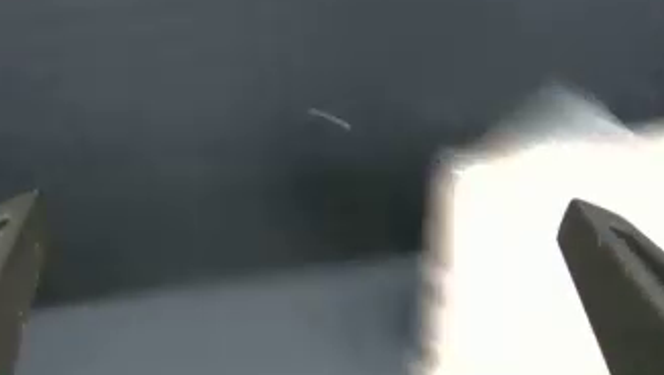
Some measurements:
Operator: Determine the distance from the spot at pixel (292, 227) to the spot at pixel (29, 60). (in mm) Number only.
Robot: 241
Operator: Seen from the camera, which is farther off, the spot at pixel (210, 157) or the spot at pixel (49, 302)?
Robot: spot at pixel (210, 157)
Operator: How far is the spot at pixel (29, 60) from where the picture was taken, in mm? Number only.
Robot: 512
